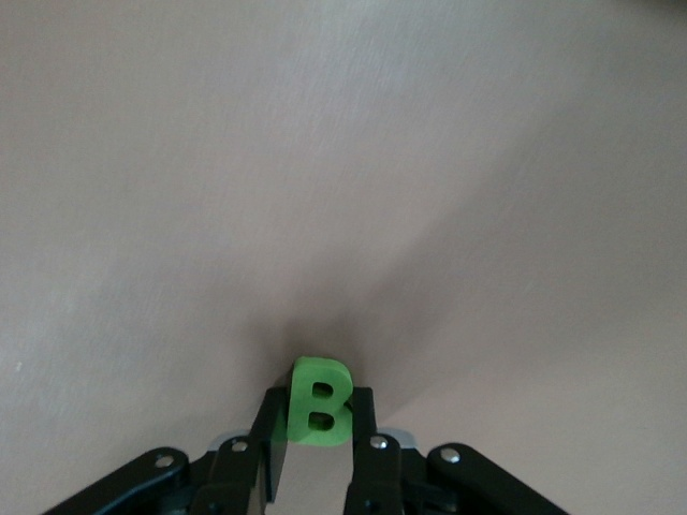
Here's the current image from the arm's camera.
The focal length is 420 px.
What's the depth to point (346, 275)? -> Approx. 156 millimetres.
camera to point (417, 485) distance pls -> Approx. 105 millimetres.
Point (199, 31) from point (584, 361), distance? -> Approx. 192 millimetres.
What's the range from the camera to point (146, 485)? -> Approx. 99 millimetres.
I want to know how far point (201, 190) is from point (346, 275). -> Approx. 60 millimetres.
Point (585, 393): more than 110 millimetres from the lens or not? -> Yes.
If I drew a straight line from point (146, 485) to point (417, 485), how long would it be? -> Approx. 66 millimetres.
